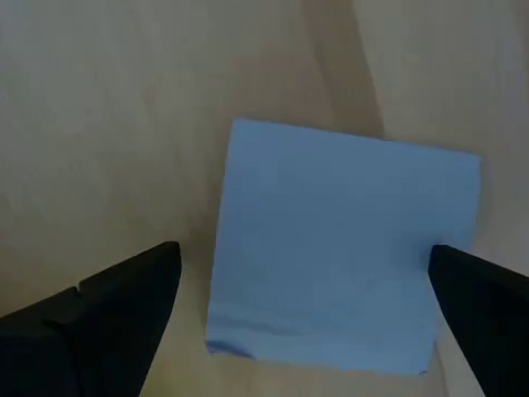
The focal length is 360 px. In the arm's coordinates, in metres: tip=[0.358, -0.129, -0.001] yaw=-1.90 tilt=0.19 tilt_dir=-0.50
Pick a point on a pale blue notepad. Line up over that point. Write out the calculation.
Pale blue notepad: pixel (338, 248)
Spot straight below the gripper: (311, 261)
Gap right in the picture ≈ 0.009 m
Gap up in the picture ≈ 0.003 m
Picture right, in the arm's axes = (cos(yaw), sin(yaw)) = (cos(-1.90), sin(-1.90)) = (-0.323, -0.946)
Picture up, in the arm's axes = (-sin(yaw), cos(yaw)) = (0.946, -0.323)
Move = gap right × picture right + gap up × picture up = 0.009 × (-0.323, -0.946) + 0.003 × (0.946, -0.323) = (0.000, -0.009) m
New position = tip + move = (0.358, -0.129) + (0.000, -0.009) = (0.358, -0.138) m
Length of the move = √(0.000² + (-0.009)²) = 0.009 m
Lined up already (within 0.02 m)? 0.009 < 0.02, so yes
